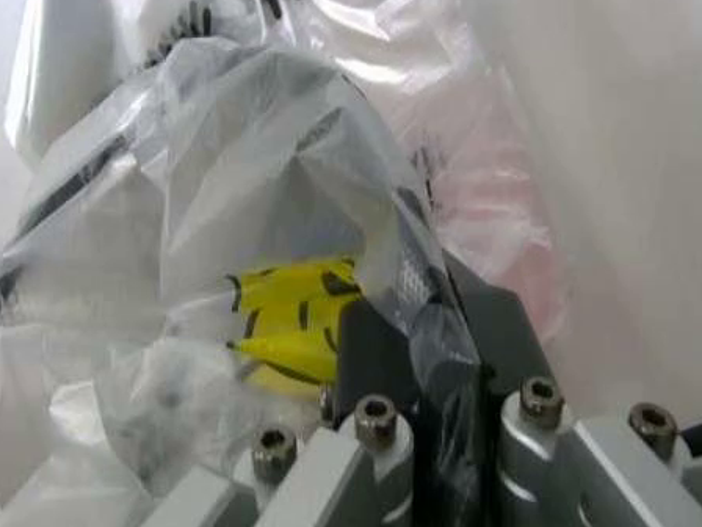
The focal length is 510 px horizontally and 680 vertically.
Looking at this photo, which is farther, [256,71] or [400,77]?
[400,77]

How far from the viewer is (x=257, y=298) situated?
0.443 ft

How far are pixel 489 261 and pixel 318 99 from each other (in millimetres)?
209

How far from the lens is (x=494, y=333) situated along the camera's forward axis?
104mm

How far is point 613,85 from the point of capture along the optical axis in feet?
1.14

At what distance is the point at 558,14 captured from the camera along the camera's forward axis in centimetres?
34.0

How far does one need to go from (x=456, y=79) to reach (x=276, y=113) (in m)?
0.18

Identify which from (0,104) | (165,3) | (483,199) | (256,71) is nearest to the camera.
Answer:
(256,71)

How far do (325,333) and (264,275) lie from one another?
0.080 feet

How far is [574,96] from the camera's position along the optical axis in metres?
0.35

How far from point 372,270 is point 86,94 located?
1.192 ft

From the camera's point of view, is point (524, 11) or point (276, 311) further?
point (524, 11)

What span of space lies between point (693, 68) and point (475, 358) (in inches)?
12.95

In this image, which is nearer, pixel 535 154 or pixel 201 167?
pixel 201 167

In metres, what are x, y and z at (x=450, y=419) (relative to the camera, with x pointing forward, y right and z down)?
(0.094, 0.019, 0.022)

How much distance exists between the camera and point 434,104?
1.033 feet

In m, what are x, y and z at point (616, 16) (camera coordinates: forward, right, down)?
(0.332, 0.176, -0.122)

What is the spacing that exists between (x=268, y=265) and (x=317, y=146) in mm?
28

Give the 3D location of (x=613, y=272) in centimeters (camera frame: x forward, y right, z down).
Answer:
(38.9, 20.5, 0.5)

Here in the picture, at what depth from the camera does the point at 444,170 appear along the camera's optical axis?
33.0 centimetres

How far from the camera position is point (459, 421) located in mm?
93

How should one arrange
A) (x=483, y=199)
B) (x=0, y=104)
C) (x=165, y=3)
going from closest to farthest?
(x=483, y=199)
(x=165, y=3)
(x=0, y=104)

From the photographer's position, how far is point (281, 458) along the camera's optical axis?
0.275ft
